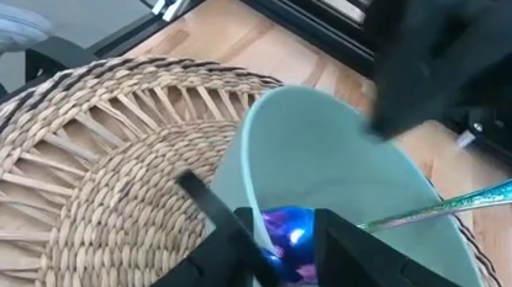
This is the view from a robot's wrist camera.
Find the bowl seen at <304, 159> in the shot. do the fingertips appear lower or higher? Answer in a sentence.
In the shot, the fingertips appear lower than the bowl seen at <304, 159>.
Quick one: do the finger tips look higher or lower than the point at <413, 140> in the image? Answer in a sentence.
In the image, the finger tips appear lower than the point at <413, 140>.
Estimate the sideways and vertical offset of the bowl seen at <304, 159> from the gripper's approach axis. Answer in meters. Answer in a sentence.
Aligning the claw with the bowl seen at <304, 159> in the gripper's own frame takes 0.020 meters to the right and 0.022 meters down.
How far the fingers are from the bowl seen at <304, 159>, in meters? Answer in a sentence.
Right now, the bowl seen at <304, 159> is 0.111 meters from the gripper tips.
